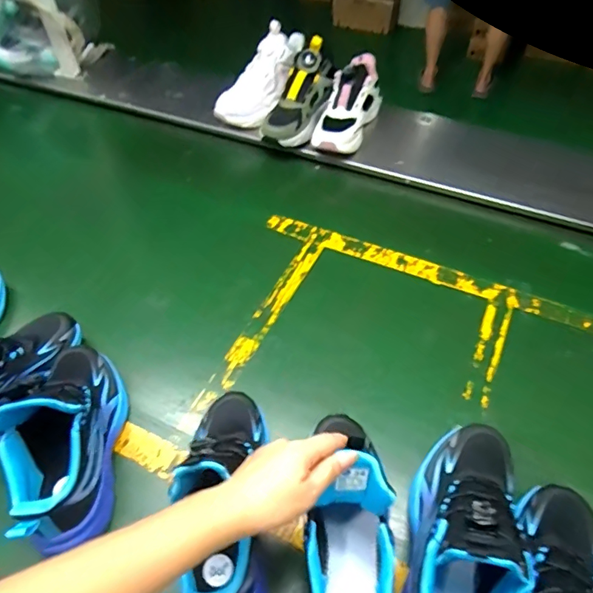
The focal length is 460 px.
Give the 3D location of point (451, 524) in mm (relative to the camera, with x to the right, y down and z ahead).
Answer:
(134, 197, 401)

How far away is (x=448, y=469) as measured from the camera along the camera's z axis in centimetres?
48.3

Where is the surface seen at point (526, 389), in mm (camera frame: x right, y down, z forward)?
(297, 120, 598)

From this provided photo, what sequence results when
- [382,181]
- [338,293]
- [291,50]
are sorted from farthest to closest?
[291,50]
[382,181]
[338,293]

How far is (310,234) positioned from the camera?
79.5 centimetres

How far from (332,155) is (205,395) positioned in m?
0.552

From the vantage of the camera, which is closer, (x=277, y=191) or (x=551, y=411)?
(x=551, y=411)

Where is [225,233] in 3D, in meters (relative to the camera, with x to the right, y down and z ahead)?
(-0.138, -0.124, 0.902)

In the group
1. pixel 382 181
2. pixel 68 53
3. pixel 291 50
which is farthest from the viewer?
pixel 68 53

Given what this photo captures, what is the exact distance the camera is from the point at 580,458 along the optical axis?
542 millimetres

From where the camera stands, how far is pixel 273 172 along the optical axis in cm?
94.3

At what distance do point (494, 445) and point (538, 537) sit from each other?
3.70 inches

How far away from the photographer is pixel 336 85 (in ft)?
3.057

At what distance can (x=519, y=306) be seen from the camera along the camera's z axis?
0.688m

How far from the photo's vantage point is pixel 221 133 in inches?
36.88

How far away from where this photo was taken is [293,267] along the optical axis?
29.20 inches

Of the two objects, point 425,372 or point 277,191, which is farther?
point 277,191

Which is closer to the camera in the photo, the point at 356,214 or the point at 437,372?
the point at 437,372

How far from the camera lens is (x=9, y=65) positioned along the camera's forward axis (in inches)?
47.56

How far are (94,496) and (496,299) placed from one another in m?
0.592

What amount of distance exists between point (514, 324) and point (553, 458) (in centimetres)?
19.5

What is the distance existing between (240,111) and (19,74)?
59.2 centimetres

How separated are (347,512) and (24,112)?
1248 mm
